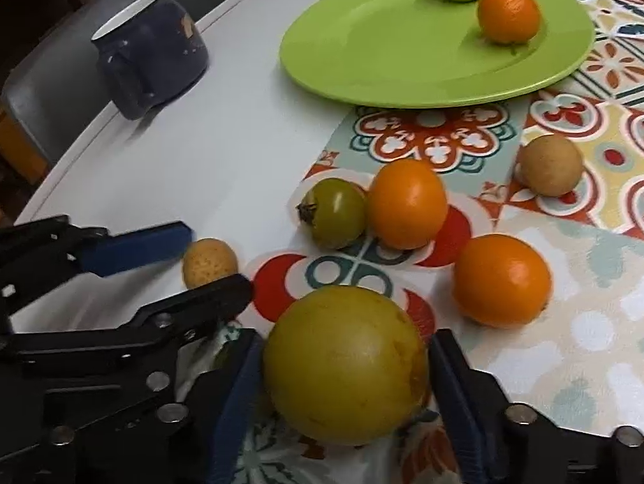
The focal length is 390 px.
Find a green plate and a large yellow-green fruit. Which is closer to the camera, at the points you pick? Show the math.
Green plate: at (379, 61), depth ≈ 24.1 cm
Large yellow-green fruit: at (348, 364), depth ≈ 9.8 cm
Compare the depths: 9.8 < 24.1
Answer: large yellow-green fruit
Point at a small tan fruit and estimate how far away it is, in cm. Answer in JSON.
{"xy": [210, 262], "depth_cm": 15.9}
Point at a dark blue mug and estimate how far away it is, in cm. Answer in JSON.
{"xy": [152, 55], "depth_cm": 26.6}
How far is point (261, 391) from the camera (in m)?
0.14
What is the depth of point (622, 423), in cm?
9.9
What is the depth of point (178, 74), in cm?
29.0
